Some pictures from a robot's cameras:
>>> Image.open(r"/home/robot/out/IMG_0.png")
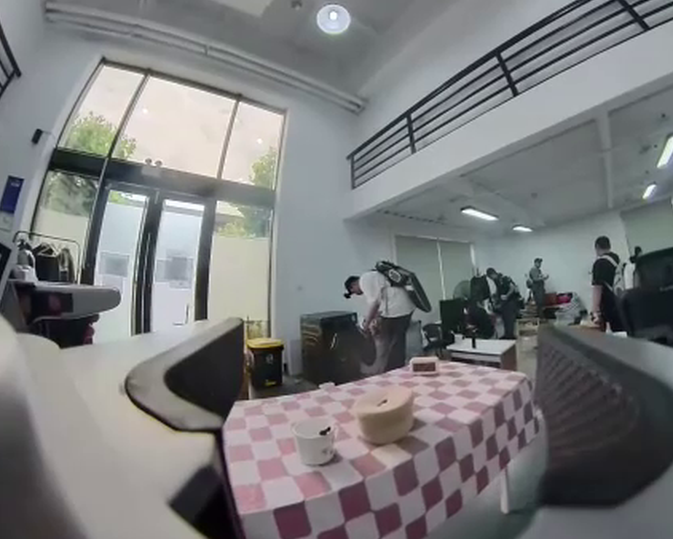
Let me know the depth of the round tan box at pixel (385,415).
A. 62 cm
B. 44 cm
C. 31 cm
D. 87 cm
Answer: A
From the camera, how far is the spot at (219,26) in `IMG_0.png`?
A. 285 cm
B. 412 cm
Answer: A
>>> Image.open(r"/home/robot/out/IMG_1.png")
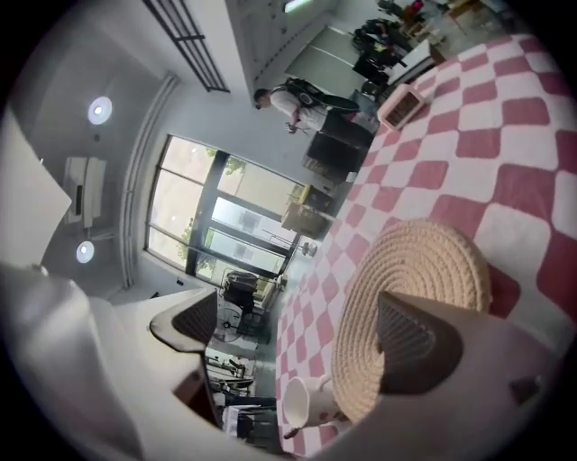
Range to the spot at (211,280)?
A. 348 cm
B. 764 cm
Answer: A
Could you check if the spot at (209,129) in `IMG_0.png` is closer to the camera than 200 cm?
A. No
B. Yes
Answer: A
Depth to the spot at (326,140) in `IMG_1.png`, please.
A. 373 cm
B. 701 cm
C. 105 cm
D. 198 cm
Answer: D
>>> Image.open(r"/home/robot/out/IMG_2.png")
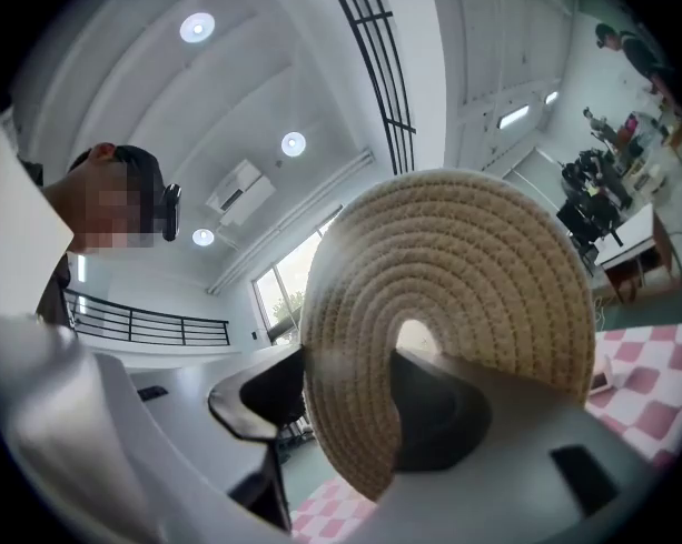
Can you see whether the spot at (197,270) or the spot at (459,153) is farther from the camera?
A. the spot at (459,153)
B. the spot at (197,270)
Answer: B
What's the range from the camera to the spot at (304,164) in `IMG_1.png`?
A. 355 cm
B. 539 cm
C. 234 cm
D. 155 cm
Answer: C
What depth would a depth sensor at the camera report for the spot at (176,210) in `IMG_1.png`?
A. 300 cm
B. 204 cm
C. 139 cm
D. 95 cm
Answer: A
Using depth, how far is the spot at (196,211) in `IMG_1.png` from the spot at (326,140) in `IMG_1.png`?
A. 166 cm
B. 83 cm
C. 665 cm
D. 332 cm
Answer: D
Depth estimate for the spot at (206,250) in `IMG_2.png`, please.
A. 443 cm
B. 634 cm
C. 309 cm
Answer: A
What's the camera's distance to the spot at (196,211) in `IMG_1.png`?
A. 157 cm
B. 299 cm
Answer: B
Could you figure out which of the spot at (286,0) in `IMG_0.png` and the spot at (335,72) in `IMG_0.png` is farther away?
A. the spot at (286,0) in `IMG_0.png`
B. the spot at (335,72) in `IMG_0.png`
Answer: B
